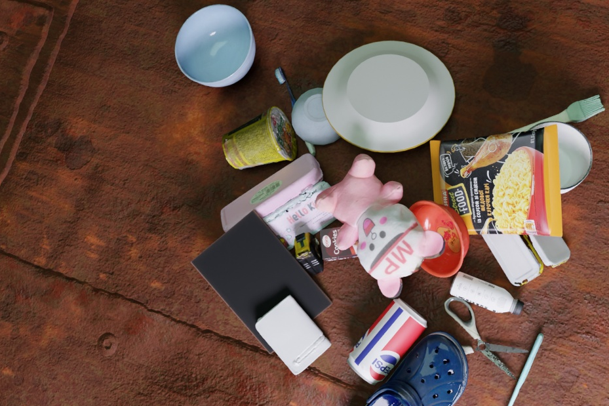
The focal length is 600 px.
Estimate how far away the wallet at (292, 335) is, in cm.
101.9
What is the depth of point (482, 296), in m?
0.946
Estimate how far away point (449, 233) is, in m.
0.949
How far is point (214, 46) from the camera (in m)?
1.075
